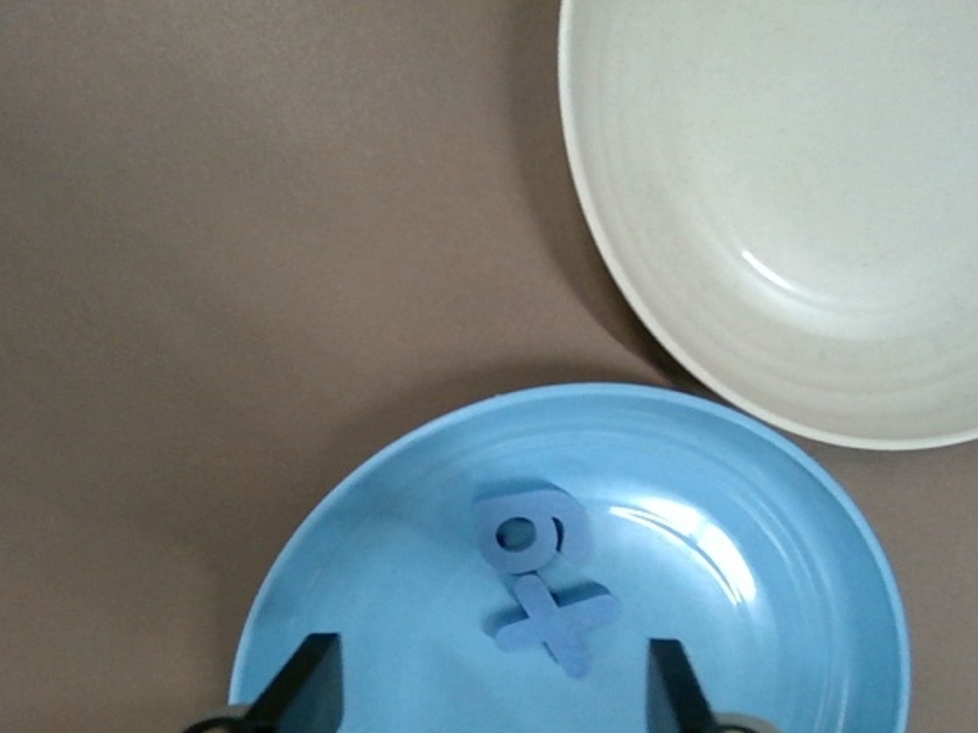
Am I, at my fingertips, closer than 5.8 inches to the blue plate at <814, 593>?
[a] Yes
[b] No
a
